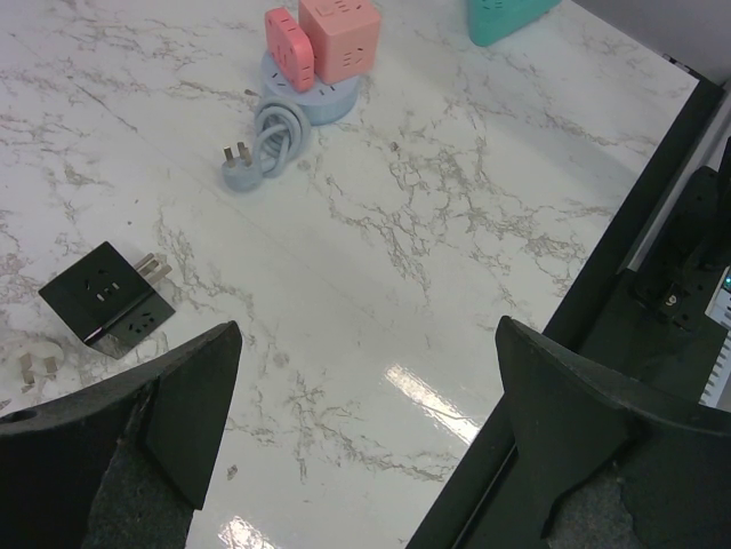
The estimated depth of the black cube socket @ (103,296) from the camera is 0.32 metres.
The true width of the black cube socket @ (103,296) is 0.08 metres.
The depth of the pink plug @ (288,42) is 0.40 metres.
